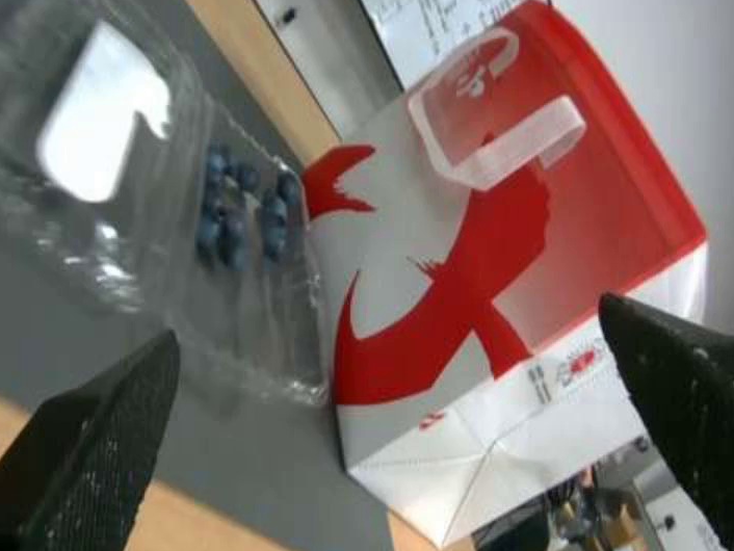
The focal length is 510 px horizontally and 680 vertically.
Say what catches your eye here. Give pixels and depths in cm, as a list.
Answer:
- container (147, 187): 30.0 cm

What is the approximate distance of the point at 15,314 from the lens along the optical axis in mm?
193

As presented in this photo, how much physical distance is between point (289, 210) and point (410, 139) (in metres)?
0.140

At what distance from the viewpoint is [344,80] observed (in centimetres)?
329.8

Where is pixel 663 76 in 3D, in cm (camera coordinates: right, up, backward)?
(171.5, 86.3, -300.9)

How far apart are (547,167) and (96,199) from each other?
30.7 cm

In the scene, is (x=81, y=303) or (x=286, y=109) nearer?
(x=81, y=303)

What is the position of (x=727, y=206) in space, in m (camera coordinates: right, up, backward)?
(2.425, 0.348, -3.513)

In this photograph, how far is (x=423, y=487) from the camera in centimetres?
44.0

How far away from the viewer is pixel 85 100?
0.259 metres

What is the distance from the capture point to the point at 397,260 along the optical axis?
1.445 feet

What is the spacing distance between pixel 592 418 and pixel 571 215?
14.7 centimetres

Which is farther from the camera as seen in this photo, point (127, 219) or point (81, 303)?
point (127, 219)

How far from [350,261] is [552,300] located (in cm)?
18.4

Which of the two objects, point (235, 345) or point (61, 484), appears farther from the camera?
point (235, 345)

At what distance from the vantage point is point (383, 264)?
0.449 m

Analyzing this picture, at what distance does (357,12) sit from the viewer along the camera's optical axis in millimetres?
3035

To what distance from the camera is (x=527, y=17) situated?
469 mm
